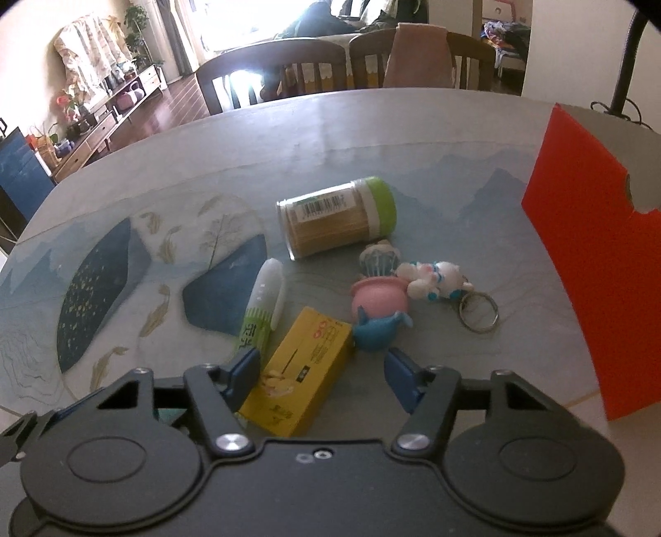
camera to the pink-and-blue toy at (380, 307) distance pls
6.5 in
Range to pixel (327, 212)?
7.7 in
How do the yellow box at (300, 372) and the green-and-white glue tube at (262, 312) compare, which is closer to the camera?
The yellow box
Tell me by how much pixel (176, 155) is farther from the camera than pixel (64, 291).
4.4 in
If I'm looking through this camera, how far away is the toothpick jar at (334, 215)?
7.7 in
How far away does the red box at (587, 248) sit from the point where this was shot?
6.0 in
For the log: distance between the yellow box at (300, 372) and the pink-and-blue toy at (380, 307)?
2.2 in
